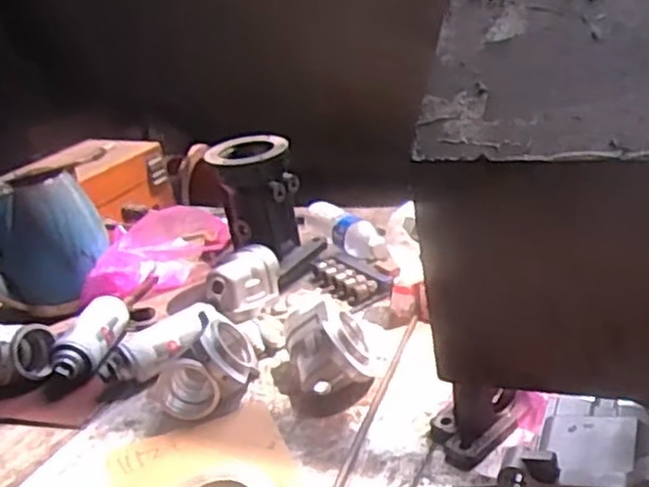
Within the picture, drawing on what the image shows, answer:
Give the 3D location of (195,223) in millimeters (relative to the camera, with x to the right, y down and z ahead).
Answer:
(-219, -34, 1303)

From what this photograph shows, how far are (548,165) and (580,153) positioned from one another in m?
0.01

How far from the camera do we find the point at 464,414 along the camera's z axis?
757mm

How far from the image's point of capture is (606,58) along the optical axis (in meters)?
0.26

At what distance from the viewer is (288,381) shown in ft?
3.04

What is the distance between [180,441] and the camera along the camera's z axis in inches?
33.42

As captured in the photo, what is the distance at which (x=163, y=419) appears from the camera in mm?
891

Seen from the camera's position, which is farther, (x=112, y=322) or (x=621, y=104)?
(x=112, y=322)

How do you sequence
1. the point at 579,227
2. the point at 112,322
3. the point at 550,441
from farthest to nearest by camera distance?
the point at 112,322 → the point at 550,441 → the point at 579,227

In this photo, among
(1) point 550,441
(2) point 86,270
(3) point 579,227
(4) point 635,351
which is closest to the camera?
(3) point 579,227

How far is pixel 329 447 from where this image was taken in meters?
0.79

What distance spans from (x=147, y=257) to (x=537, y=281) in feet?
3.41

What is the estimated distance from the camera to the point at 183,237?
4.221ft

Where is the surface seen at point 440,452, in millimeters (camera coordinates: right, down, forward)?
(125, 223, 752)

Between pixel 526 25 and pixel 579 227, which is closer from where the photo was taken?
pixel 579 227

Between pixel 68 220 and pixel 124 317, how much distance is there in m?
0.22

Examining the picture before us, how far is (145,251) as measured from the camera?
1229 mm

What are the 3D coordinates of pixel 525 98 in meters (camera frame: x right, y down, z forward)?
(0.075, -0.054, 0.265)

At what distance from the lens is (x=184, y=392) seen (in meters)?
0.91

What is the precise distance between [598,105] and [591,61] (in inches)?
0.92

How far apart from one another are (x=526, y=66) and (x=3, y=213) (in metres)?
1.02

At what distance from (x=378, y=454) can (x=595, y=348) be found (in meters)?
0.52

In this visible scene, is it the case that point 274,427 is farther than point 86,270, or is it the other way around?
point 86,270
